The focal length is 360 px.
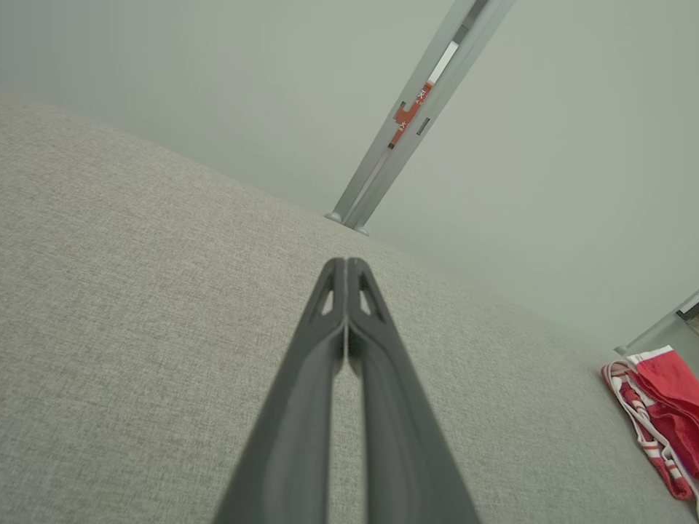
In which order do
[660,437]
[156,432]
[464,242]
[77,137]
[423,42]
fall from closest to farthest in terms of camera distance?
[156,432] → [77,137] → [660,437] → [423,42] → [464,242]

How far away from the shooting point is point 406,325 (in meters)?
0.34

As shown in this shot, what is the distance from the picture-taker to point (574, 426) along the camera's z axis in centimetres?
35.7

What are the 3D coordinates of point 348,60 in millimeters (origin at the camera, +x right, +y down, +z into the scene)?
(-2, -353, 606)

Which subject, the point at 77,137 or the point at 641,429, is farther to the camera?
the point at 641,429

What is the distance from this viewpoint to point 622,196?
79.6 centimetres

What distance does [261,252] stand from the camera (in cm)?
31.2

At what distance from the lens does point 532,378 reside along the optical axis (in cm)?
38.2

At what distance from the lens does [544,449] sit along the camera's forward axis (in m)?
0.31

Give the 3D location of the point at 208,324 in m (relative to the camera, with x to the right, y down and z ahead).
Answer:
(-0.091, 0.041, 0.228)

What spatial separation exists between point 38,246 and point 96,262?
0.112ft

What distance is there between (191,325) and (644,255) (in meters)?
1.08

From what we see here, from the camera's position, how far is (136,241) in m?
0.25

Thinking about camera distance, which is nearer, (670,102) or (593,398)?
(593,398)

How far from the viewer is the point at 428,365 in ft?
1.01

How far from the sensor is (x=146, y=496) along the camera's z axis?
15.1cm

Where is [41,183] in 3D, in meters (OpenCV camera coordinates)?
(-0.229, -0.059, 0.246)

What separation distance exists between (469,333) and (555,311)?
0.75 m

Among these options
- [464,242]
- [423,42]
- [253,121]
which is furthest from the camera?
[464,242]

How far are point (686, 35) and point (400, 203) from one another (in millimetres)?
591

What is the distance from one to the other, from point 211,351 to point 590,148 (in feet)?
2.69

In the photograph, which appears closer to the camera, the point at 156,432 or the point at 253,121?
the point at 156,432
